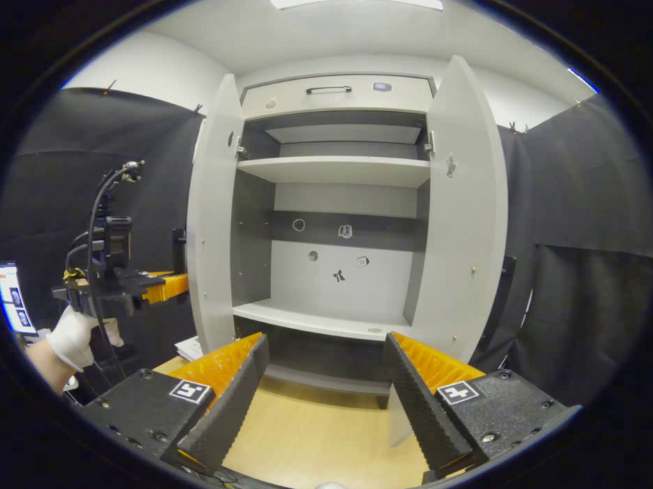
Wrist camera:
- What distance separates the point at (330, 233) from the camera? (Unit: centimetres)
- 81.3 centimetres
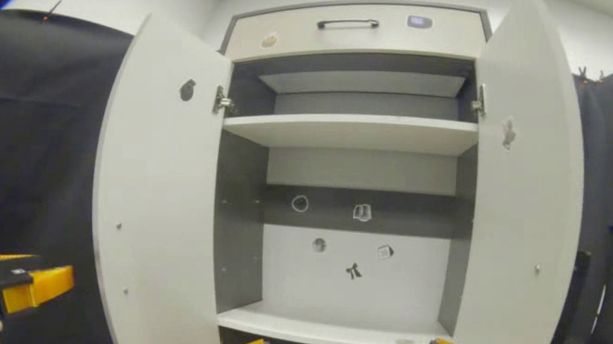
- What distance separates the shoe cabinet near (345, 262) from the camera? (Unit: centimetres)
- 78.7 centimetres
